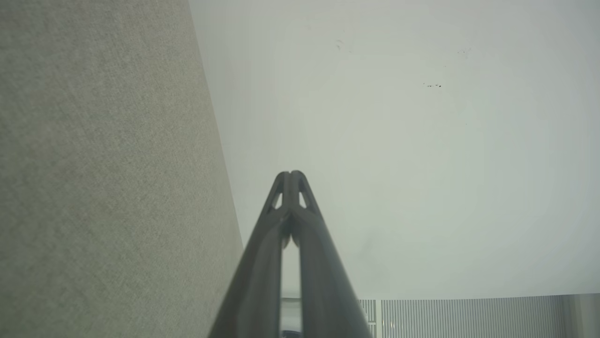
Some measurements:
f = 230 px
What's the 3D distance pixel <124, 250> to pixel <75, 241>? I need it in cm. Roughly is fine. Say it as you would aloud.
four centimetres

Quick one: depth of pixel <115, 295>? I need it in cm. Roughly is fine. Say it as you would aloud.
sixteen centimetres

Is pixel <80, 213> nearer to the camera than pixel <539, 180>, or the other way round?
pixel <80, 213>

Checking: how far is pixel <258, 89> from my camera right now? I need it in cm. Roughly is fine. Say it as you would aloud.
fifty-three centimetres

Which one is less deep in the scene, pixel <94, 175> or pixel <124, 250>?
pixel <94, 175>

